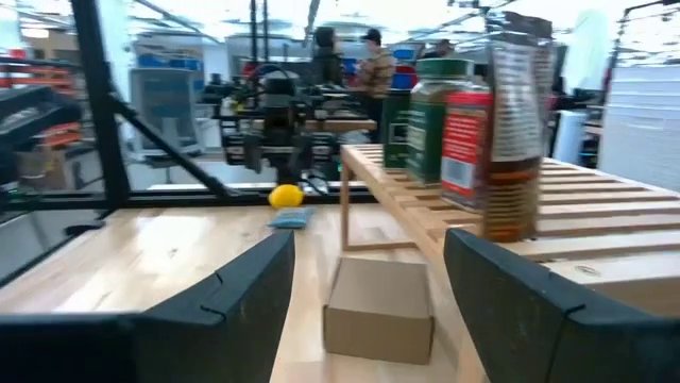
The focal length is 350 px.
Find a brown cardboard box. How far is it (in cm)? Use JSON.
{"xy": [378, 320], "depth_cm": 32.1}
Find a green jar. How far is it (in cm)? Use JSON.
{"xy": [444, 73], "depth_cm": 27.7}
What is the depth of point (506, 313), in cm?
7.5
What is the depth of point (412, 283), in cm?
36.6
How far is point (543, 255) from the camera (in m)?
0.186
